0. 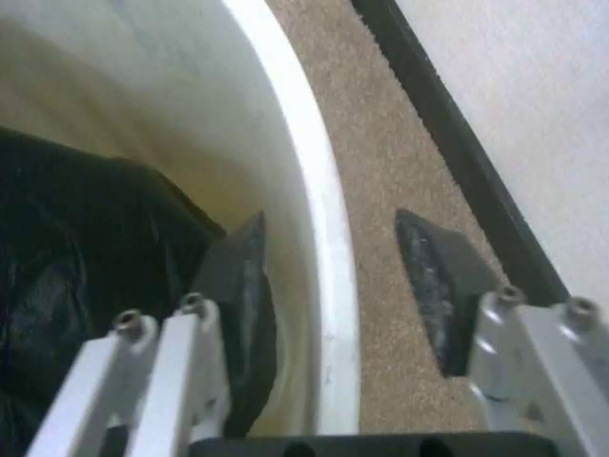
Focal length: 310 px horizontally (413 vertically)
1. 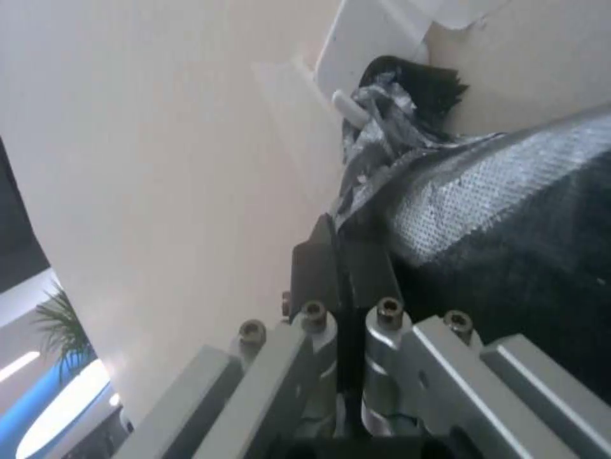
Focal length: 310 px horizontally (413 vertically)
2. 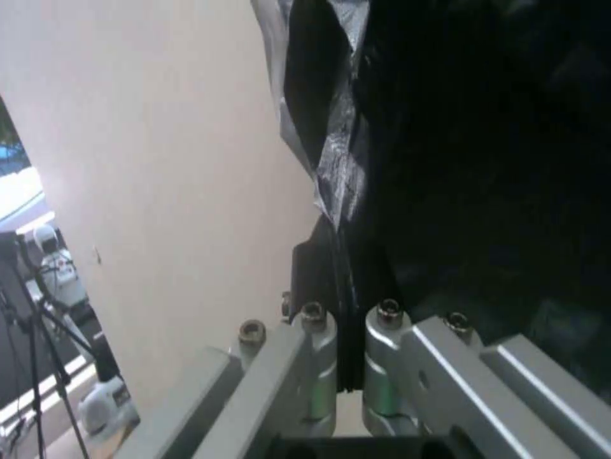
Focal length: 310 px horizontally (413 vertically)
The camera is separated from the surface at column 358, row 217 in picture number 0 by 15.6 inches.
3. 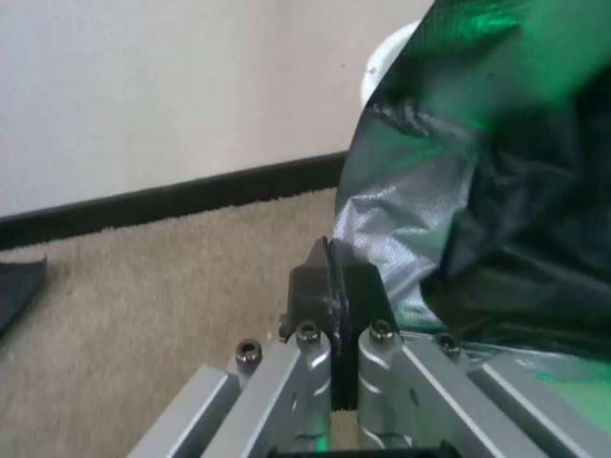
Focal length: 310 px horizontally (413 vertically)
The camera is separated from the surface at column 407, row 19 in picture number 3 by 18.2 inches.
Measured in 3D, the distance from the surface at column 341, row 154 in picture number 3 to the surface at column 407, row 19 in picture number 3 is 7.6 inches.
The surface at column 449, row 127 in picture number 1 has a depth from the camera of 6.0 inches.
